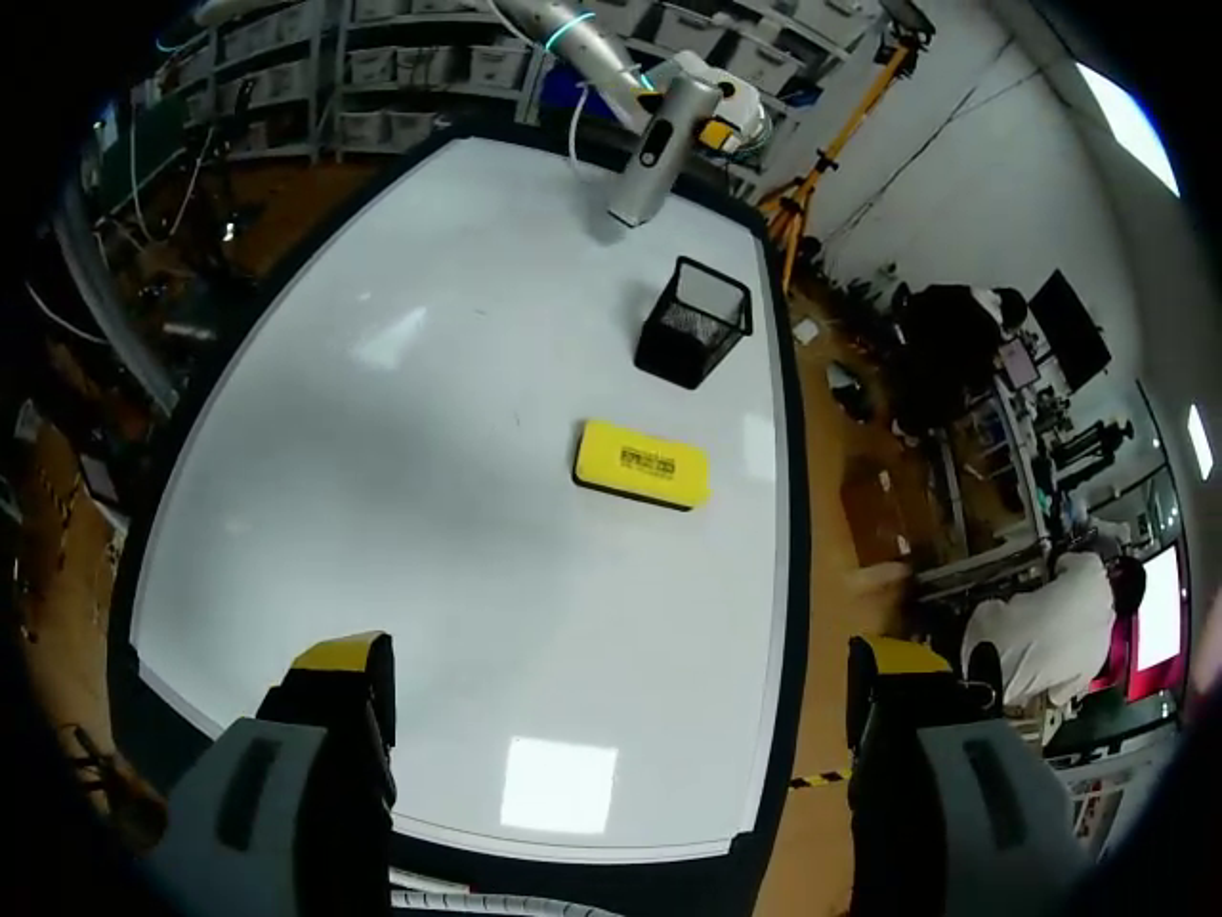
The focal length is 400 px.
Need the yellow eraser at 625,463's length. (Unit: centimeters) Leave out the unit. 10.9
Planning a pinch grasp on the yellow eraser at 625,463: how wide is it, in centimeters? Leave out the unit. 5.2
